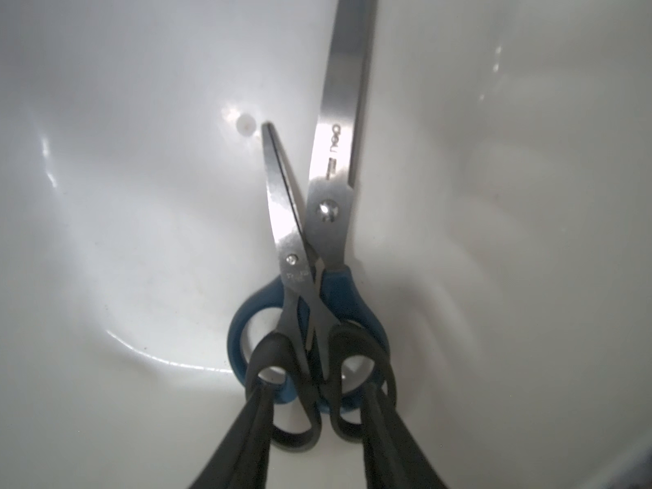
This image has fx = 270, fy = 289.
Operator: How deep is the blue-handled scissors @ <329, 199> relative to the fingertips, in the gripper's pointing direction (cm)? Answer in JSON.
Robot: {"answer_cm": 2.3}
